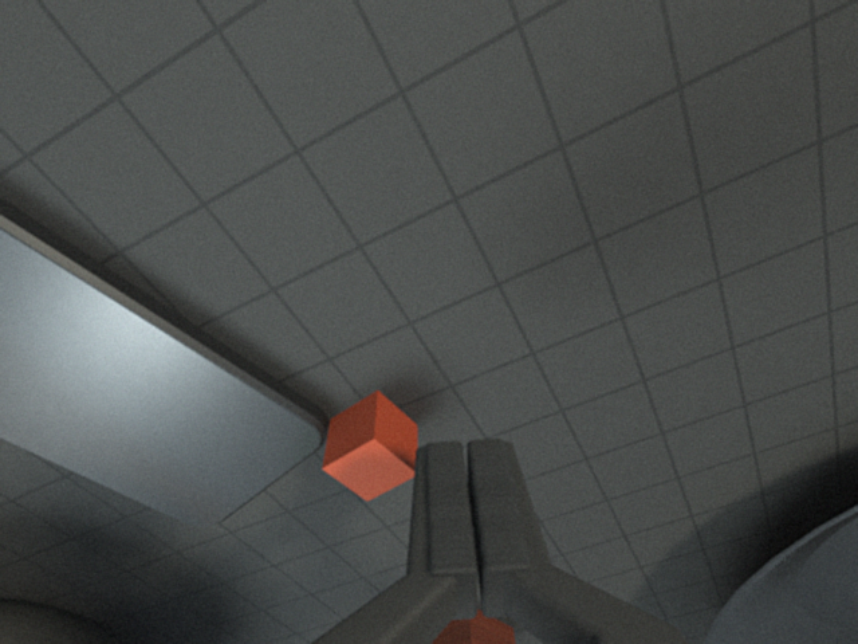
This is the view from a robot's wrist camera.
Operator: Along the tool's pointing axis, how far past the tip is the block at (372, 447)? (in m) Digits only.
Robot: 0.026
Operator: Relative to the gripper, is the phone at (136, 387) on the left?
Robot: Yes
Operator: If I wanted my jaws lined up with the block at (372, 447), how far would I slide sideways? (in m) Digits only. Use signs: + is left.
Robot: 0.023
Operator: Is the spot at (263, 181) less than 0.1 meters from the gripper's fingertips?
Robot: Yes
Operator: How far does the hand have to reach forward to get level with the spot at (216, 368)? (in m) Digits only.
Robot: 0.037
Operator: Sideways distance, fingertips to the spot at (763, 118)? (in m) Digits only. Count left as positive.
Robot: -0.069
Operator: How far forward of the tool tip is the phone at (136, 387), along the tool axis? (in m) Digits only.
Robot: 0.037
Operator: What side-to-side motion aligns the claw with the spot at (216, 368)? (in m) Digits only. Positive means left.
Robot: 0.064
